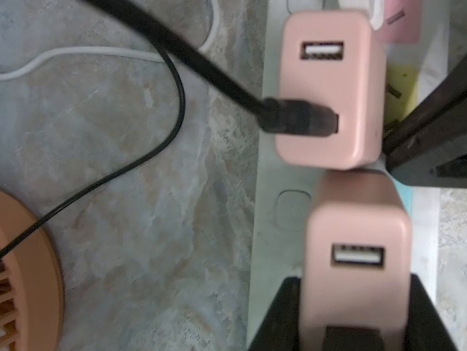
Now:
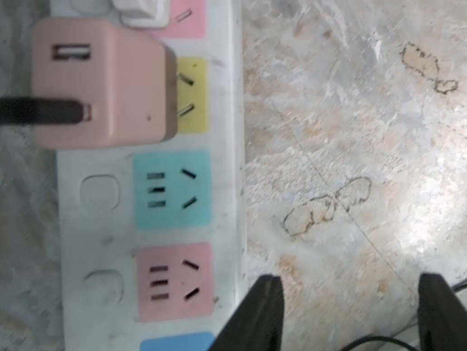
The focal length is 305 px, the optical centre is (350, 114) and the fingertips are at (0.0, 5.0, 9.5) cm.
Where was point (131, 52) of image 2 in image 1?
[373, 54]
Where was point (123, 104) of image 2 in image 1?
[366, 115]
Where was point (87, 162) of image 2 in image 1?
[286, 175]
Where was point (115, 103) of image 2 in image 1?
[363, 115]
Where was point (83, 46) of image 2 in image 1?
[335, 44]
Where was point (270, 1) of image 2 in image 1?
out of view
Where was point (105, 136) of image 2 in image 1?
[350, 153]
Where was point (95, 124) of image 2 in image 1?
[342, 137]
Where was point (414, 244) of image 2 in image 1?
out of view
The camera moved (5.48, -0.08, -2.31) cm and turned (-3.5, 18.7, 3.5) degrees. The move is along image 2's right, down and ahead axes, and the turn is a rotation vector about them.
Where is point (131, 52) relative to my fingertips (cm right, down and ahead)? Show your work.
In image 1: (373, 54)
Lens distortion: small
With the camera's turn undone = (373, 54) rotated by (3.5, -18.7, -3.5) degrees = (267, 34)
Parallax in x = 267 - 131 = 136 px
Pixels from centre = 267 - 350 = -83 px
Depth = (focal length * move right - pixels from centre * move ahead) / parallax = (305 * 5.48 - (-83) * (-2.31)) / 136 = (1671.4 - 191.73) / 136 = 1479.67 / 136 = 10.9 cm
Right of the camera = (x - centre x) * depth / focal length = (131 - 350) * 10.9 / 305 = -7.8 cm
Down from the camera = (y - centre y) * depth / focal length = (52 - 114) * 10.9 / 305 = -2.2 cm
From the fingertips = (right, down, depth) - fingertips = (-7.8, -2.2, 10.9) - (0.0, 5.0, 9.5) = (-7.8, -7.2, 1.4) cm
Is that point where the fingertips would close? no
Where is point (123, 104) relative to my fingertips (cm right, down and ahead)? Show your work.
In image 1: (366, 115)
Lens distortion: small
With the camera's turn undone = (366, 115) rotated by (3.5, -18.7, -3.5) degrees = (264, 98)
Parallax in x = 264 - 123 = 141 px
Pixels from centre = 264 - 350 = -86 px
Depth = (focal length * move right - pixels from centre * move ahead) / parallax = (305 * 5.48 - (-86) * (-2.31)) / 141 = (1671.4 - 198.66) / 141 = 1472.74 / 141 = 10.4 cm
Right of the camera = (x - centre x) * depth / focal length = (123 - 350) * 10.4 / 305 = -7.7 cm
Down from the camera = (y - centre y) * depth / focal length = (104 - 114) * 10.4 / 305 = -0.3 cm
From the fingertips = (right, down, depth) - fingertips = (-7.7, -0.3, 10.4) - (0.0, 5.0, 9.5) = (-7.7, -5.3, 0.9) cm
Is that point where the fingertips would close? no
